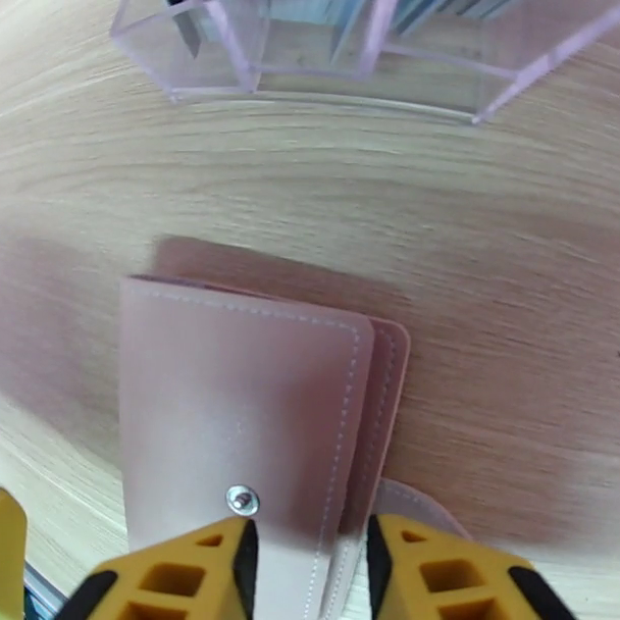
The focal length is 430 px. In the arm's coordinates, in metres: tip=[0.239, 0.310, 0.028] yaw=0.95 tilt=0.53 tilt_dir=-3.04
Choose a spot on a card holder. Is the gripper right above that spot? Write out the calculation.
Card holder: at (242, 408)
Going straight down, the gripper lands at: (332, 510)
Offset right in the image ≈ -0.023 m
Offset up in the image ≈ 0.027 m
Image right, in the arm's axes = (cos(yaw), sin(yaw)) = (cos(0.95), sin(0.95)) = (0.582, 0.813)
Image up, in the arm's axes = (-sin(yaw), cos(yaw)) = (-0.813, 0.582)
Move = offset right · image right + offset up · image up = -0.023 · (0.582, 0.813) + 0.027 · (-0.813, 0.582) = (-0.035, -0.003) m
Goal = tip + move = (0.239, 0.310) + (-0.035, -0.003) = (0.204, 0.307) m
Length of the move = √((-0.035)² + (-0.003)²) = 0.035 m
Lined up (within 0.02 m)? 0.035 ≥ 0.02, so no
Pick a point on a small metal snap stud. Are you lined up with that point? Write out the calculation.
Small metal snap stud: at (242, 500)
Going straight down, the gripper lands at: (332, 510)
Offset right in the image ≈ -0.025 m
Offset up in the image ≈ -0.001 m
Image right, in the arm's axes = (cos(yaw), sin(yaw)) = (cos(0.95), sin(0.95)) = (0.582, 0.813)
Image up, in the arm's axes = (-sin(yaw), cos(yaw)) = (-0.813, 0.582)
Move = offset right · image right + offset up · image up = -0.025 · (0.582, 0.813) + (-0.001) · (-0.813, 0.582) = (-0.014, -0.021) m
Goal = tip + move = (0.239, 0.310) + (-0.014, -0.021) = (0.225, 0.289) m
Length of the move = √((-0.014)² + (-0.021)²) = 0.025 m
Lined up (within 0.02 m)? 0.025 ≥ 0.02, so no
